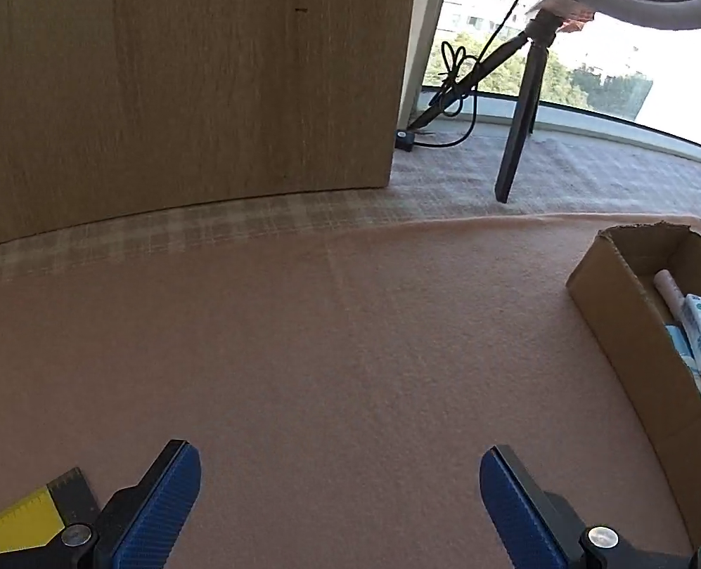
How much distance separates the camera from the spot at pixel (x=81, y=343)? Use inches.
9.2
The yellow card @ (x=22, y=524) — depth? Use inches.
6.0
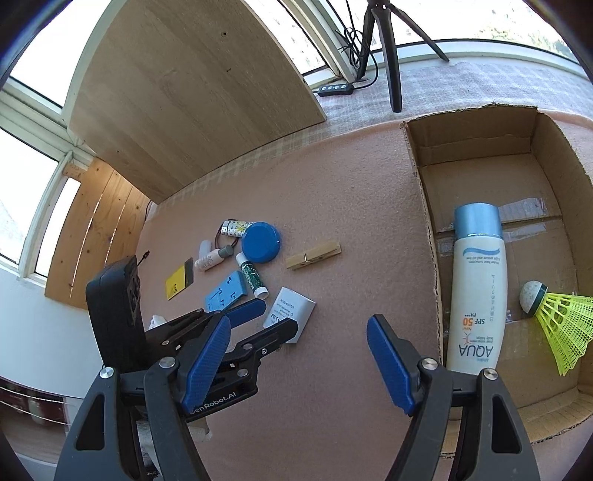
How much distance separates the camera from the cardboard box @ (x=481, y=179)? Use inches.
6.3
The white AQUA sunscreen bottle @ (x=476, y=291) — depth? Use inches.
4.7
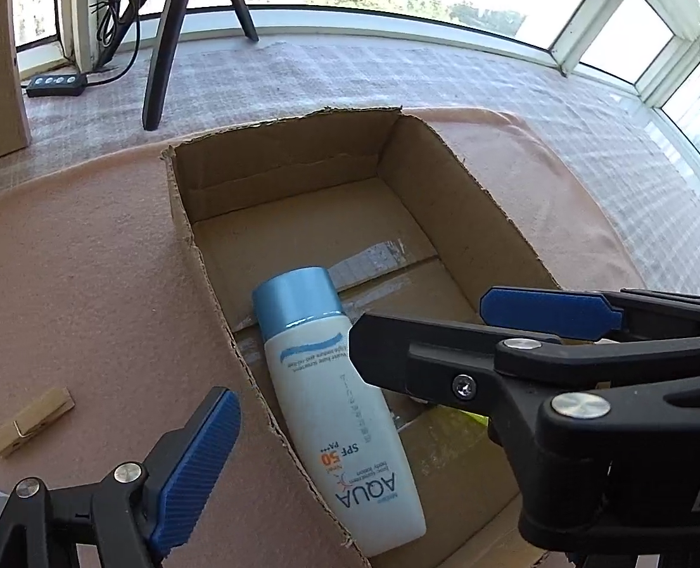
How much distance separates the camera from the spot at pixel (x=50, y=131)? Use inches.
9.3
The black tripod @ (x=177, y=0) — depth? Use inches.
8.6
